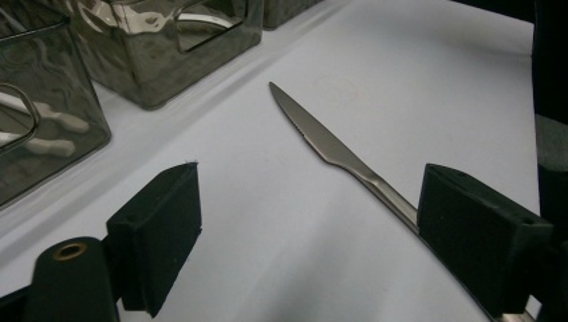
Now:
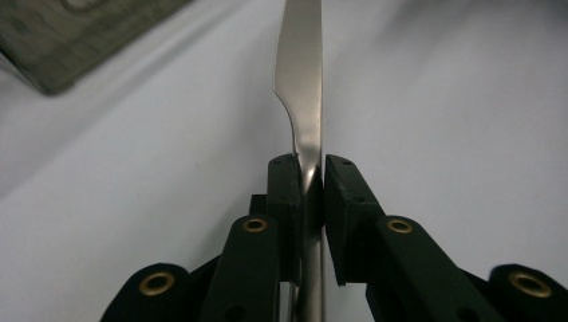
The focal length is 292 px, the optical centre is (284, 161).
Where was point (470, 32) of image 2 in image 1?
[445, 85]
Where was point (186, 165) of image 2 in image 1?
[258, 160]
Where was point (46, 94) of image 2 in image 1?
[145, 109]
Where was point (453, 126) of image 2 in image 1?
[441, 144]
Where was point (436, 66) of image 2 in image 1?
[424, 105]
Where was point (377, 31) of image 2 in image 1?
[380, 81]
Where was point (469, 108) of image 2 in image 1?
[451, 132]
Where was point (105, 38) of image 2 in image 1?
[191, 72]
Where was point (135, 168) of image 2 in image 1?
[221, 161]
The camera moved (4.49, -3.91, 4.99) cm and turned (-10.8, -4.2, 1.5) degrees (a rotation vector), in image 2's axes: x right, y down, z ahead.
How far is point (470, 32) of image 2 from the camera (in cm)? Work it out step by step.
In image 1: (445, 85)
Lens distortion: small
Corrected for the turn = (445, 85) rotated by (10.8, 4.2, -1.5) degrees = (485, 12)
Parallax in y = 12 - 32 = -20 px
Pixels from centre = 12 - 161 = -149 px
Depth = (focal length * move down - pixels from centre * move ahead) / parallax = (292 * (-3.91) - (-149) * 4.99) / (-20) = (-1141.72 - (-743.51)) / (-20) = -398.21 / (-20) = 19.9 cm
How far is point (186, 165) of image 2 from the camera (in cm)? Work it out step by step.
In image 1: (258, 160)
Lens distortion: small
Corrected for the turn = (258, 160) rotated by (10.8, 4.2, -1.5) degrees = (279, 105)
Parallax in x = 279 - 186 = 93 px
Pixels from centre = 279 - 284 = -5 px
Depth = (focal length * move right - pixels from centre * move ahead) / parallax = (292 * 4.49 - (-5) * 4.99) / 93 = (1311.08 - (-24.95)) / 93 = 1336.03 / 93 = 14.4 cm
